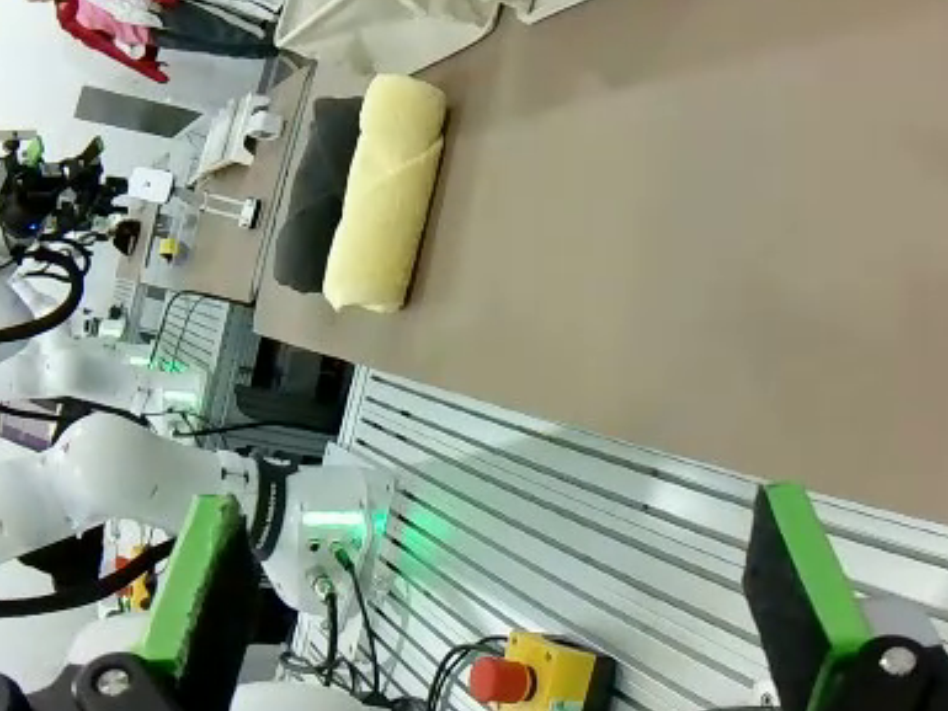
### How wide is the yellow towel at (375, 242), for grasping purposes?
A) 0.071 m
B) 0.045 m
A

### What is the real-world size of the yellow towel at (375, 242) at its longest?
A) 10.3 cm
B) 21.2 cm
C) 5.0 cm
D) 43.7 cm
B

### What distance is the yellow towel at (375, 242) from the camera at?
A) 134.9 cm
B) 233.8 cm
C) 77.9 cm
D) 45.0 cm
C

